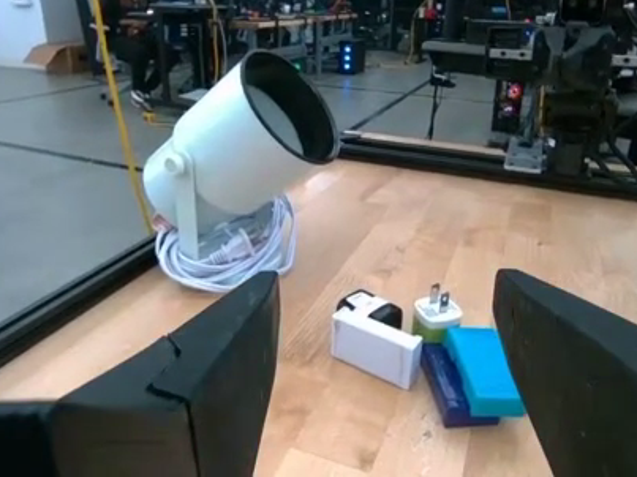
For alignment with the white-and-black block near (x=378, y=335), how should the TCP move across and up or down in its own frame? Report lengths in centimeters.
1.6cm right / 14.4cm down
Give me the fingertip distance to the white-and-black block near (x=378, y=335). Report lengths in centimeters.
23.8cm
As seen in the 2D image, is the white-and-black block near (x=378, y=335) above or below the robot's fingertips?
below
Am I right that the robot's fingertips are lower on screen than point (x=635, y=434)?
no
